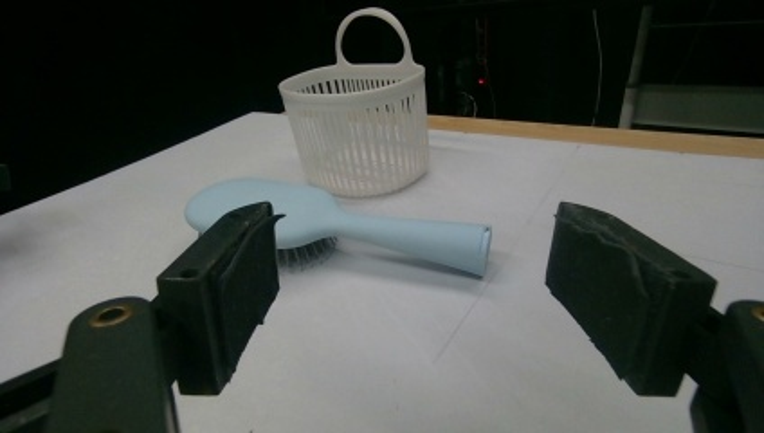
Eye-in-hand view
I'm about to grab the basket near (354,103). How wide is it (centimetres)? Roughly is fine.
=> Probably around 12 centimetres.
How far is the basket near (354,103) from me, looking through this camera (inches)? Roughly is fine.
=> Depth: 11 inches.
